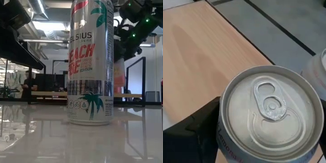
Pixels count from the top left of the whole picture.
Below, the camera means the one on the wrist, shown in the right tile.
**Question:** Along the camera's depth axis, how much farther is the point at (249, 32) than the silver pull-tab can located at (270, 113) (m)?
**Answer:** 1.466

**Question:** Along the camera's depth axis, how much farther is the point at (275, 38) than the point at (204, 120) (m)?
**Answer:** 1.478

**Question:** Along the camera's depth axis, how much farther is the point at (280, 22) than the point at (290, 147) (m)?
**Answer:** 1.631

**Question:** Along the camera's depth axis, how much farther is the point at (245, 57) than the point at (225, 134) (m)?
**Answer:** 0.214

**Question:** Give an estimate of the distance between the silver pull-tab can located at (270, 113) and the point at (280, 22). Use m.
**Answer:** 1.821

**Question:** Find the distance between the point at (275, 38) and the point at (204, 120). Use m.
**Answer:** 1.594

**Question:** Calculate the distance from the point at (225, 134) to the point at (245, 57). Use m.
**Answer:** 0.227

